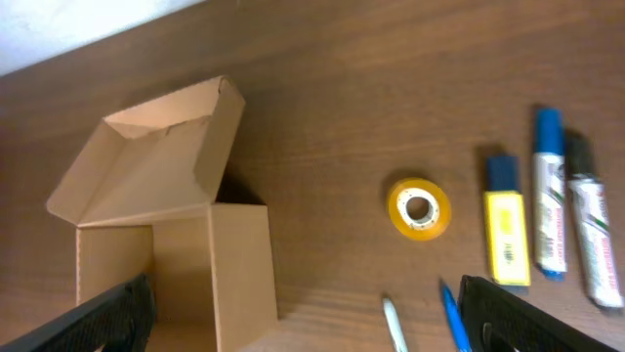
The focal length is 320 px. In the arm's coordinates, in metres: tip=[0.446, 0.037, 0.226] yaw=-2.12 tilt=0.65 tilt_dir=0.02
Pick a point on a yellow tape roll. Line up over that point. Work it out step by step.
Yellow tape roll: pixel (424, 229)
Spot straight below the gripper: (401, 233)
Gap right in the picture ≈ 0.023 m
Gap up in the picture ≈ 0.007 m
Picture right, in the arm's axes = (cos(yaw), sin(yaw)) = (cos(-2.12), sin(-2.12)) = (-0.522, -0.853)
Picture up, in the arm's axes = (-sin(yaw), cos(yaw)) = (0.853, -0.522)
Move = gap right · picture right + gap up · picture up = 0.023 · (-0.522, -0.853) + 0.007 · (0.853, -0.522) = (-0.006, -0.023) m
New position = tip + move = (0.446, 0.037) + (-0.006, -0.023) = (0.440, 0.014) m
Length of the move = √((-0.006)² + (-0.023)²) = 0.024 m
Lined up before the move (within 0.02 m)? 0.024 ≥ 0.02, so no
